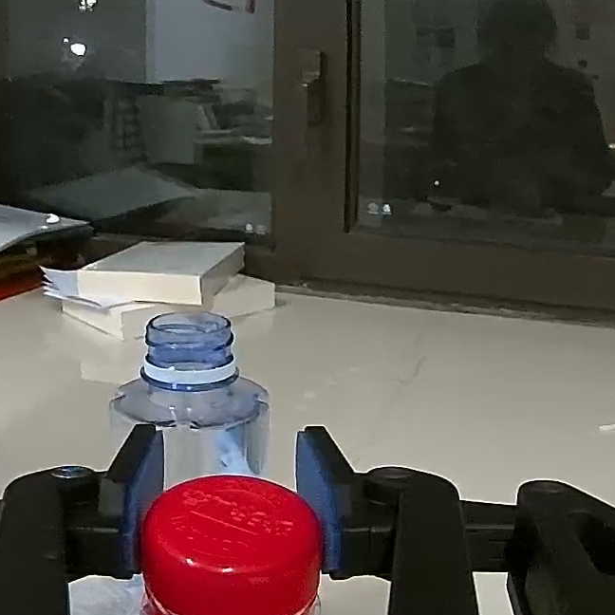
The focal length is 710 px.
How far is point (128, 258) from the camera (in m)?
0.887
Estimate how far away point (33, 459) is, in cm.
49.3
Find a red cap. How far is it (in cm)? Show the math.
Pixel: (231, 551)
Endpoints: (140, 552), (320, 552)
Apparent size = 320 - 140 = 180 px
Real size ≈ 2.6 cm
Depth = focal length · real size / apparent size = 710 · 2.6 / 180 = 10.3 cm
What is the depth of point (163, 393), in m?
0.226
